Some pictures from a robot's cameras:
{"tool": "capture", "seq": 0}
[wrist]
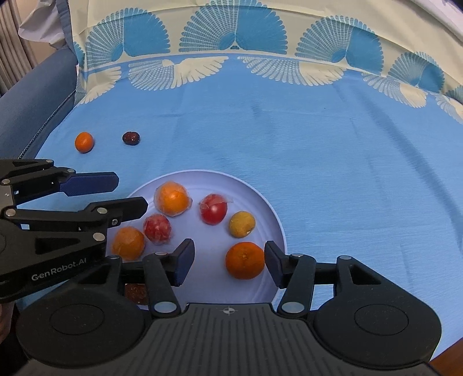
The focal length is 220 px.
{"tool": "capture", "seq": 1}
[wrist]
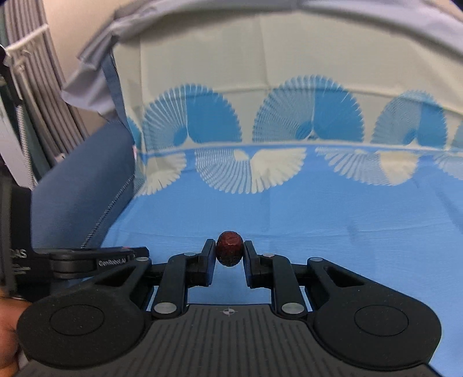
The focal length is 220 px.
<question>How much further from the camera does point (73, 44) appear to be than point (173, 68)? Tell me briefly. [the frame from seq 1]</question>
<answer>Looks like 10.8 centimetres.</answer>
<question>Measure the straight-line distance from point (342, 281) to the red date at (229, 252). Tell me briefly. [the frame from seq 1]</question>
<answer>Estimated: 7.6 centimetres.</answer>
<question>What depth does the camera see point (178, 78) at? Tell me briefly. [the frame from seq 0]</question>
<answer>About 44.1 centimetres.</answer>
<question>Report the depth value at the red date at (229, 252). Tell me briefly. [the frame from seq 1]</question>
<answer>Estimated at 13.4 centimetres.</answer>
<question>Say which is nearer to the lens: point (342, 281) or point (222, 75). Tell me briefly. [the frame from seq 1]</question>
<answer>Looks like point (342, 281).</answer>
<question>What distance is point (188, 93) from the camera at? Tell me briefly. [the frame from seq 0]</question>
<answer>Looks like 40.1 centimetres.</answer>
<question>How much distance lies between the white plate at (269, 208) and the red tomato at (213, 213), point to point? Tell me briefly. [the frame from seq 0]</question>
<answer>Roughly 5.8 centimetres in a straight line.</answer>
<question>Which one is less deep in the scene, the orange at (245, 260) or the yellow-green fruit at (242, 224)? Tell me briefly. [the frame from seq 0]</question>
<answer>The orange is nearer.</answer>
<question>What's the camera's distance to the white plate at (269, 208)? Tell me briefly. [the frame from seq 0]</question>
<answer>21.7 centimetres, roughly.</answer>
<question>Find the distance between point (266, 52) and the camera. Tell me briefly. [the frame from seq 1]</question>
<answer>Point (266, 52) sits about 39.7 centimetres away.</answer>
